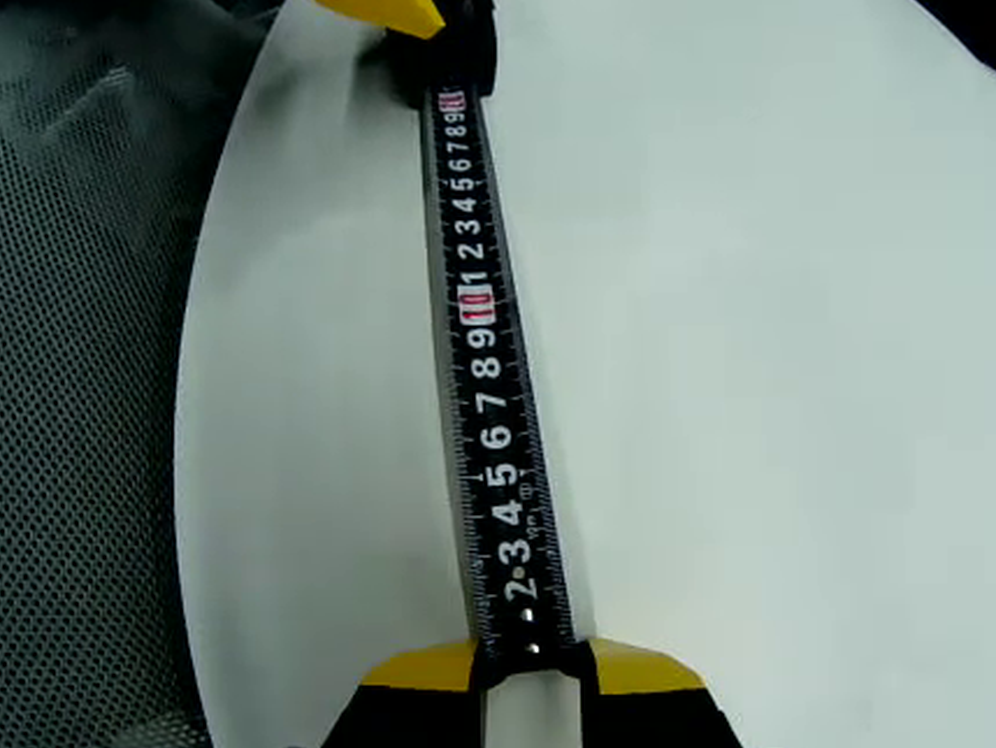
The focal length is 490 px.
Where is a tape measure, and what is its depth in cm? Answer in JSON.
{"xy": [498, 472], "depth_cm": 12.6}
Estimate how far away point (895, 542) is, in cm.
12.2
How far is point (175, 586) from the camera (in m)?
0.143
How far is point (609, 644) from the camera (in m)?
0.103
